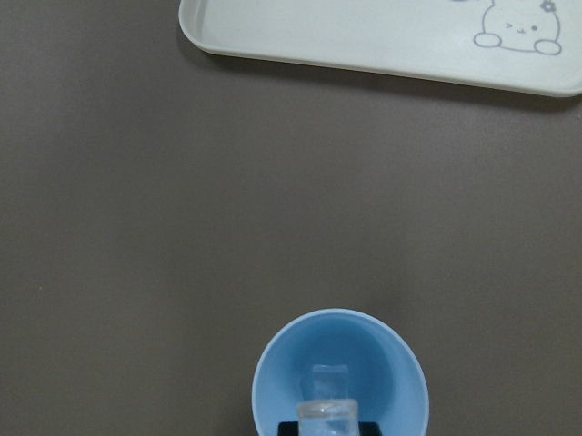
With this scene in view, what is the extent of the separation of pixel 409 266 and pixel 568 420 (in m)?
0.13

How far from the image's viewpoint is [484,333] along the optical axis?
10.23 inches

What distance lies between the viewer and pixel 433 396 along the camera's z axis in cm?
25.5

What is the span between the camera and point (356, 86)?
0.30 meters

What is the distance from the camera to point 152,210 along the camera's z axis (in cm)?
29.7

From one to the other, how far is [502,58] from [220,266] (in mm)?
244

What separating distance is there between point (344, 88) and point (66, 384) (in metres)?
0.28

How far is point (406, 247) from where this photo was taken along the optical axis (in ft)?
0.90

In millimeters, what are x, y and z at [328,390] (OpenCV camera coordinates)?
(22, 102, 247)

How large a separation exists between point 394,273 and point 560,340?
106mm

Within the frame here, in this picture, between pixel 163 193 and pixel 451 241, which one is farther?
pixel 163 193

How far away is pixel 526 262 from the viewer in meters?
0.27

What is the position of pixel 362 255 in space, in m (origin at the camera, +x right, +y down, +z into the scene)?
(0.046, 0.026, 0.277)

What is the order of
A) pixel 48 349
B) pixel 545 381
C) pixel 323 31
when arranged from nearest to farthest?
pixel 545 381, pixel 48 349, pixel 323 31

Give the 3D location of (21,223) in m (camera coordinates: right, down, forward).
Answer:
(-0.196, 0.005, 0.304)

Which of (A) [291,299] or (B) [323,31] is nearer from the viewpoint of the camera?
(A) [291,299]

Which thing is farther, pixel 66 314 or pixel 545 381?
pixel 66 314

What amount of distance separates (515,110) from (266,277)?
0.20 metres

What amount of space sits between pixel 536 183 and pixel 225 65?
233mm

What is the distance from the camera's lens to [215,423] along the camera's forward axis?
0.864 feet

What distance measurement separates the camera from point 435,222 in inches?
10.90

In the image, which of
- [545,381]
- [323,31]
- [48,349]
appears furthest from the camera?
[323,31]

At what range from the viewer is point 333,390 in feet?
0.81
